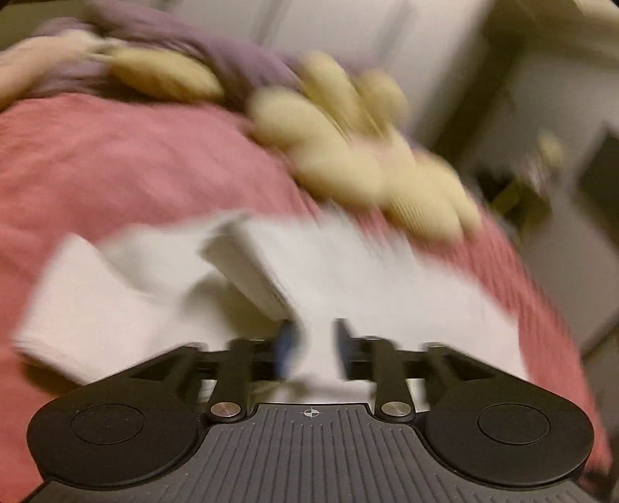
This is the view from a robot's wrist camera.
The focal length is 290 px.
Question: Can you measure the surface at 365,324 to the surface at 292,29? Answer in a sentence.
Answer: From the surface at 365,324 to the surface at 292,29 it is 196.5 centimetres.

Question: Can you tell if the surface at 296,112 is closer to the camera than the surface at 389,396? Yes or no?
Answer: No

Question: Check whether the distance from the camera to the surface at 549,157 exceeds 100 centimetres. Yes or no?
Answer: Yes

